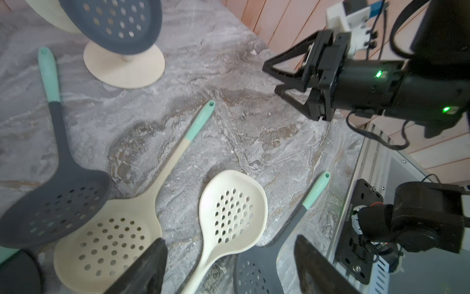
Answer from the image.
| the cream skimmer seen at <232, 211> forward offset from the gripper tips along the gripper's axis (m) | 0.13 |
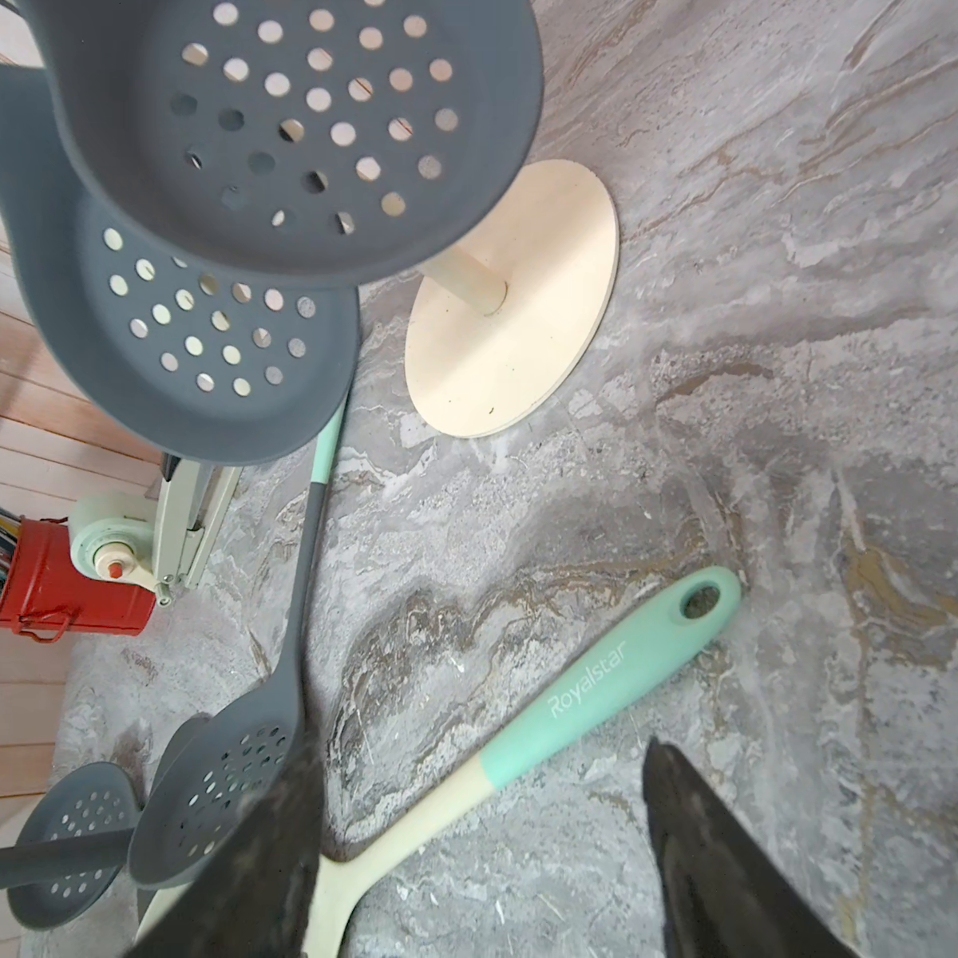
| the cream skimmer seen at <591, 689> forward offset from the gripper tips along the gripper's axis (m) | 0.06 |
